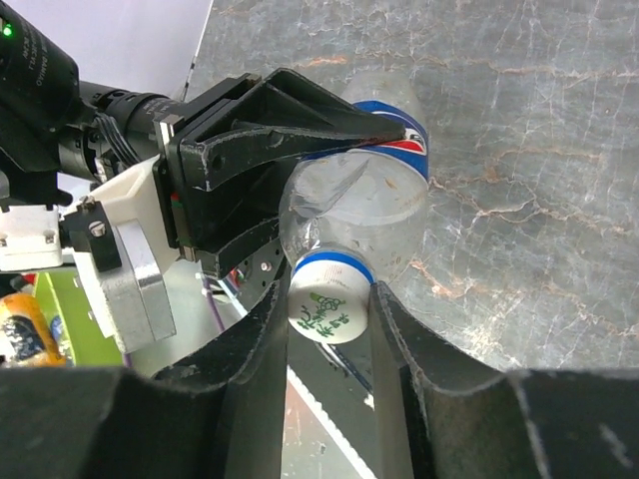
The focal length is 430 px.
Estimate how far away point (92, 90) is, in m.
0.230
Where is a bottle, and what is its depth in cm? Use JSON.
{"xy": [353, 207], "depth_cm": 18.2}
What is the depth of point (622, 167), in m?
0.245
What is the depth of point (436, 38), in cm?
33.3
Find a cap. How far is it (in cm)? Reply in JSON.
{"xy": [332, 278], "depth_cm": 14.1}
